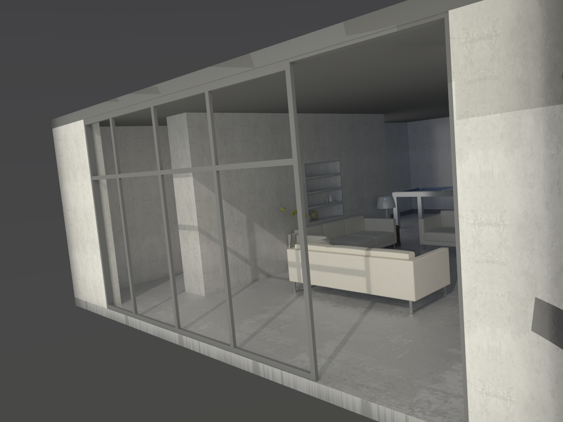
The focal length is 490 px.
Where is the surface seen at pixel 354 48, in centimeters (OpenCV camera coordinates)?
(52, -115, 345)

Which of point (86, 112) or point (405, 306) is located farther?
point (86, 112)

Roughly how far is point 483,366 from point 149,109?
14.9 ft

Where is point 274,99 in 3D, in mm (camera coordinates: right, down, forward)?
(-83, -1352, 5921)

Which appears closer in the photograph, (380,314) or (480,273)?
(480,273)

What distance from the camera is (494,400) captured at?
2808 millimetres

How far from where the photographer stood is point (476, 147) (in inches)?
106

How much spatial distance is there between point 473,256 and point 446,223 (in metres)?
5.93

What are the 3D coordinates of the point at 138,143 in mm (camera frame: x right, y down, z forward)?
(-2278, -1080, 7756)

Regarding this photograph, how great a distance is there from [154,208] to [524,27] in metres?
6.50

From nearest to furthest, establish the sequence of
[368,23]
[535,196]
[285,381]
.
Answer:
[535,196] → [368,23] → [285,381]

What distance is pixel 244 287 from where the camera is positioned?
7013 millimetres

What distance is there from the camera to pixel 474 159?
8.88 feet

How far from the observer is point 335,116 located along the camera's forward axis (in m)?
8.61

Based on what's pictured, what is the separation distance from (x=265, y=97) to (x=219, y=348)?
2.83 metres

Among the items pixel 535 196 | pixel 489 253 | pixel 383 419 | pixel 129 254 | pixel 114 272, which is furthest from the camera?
pixel 114 272

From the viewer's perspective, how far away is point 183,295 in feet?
22.5

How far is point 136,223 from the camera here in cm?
775

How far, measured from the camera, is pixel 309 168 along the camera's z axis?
846cm

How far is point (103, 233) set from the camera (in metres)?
6.43

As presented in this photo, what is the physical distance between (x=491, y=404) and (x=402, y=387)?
894 millimetres

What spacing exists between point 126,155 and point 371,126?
15.0ft
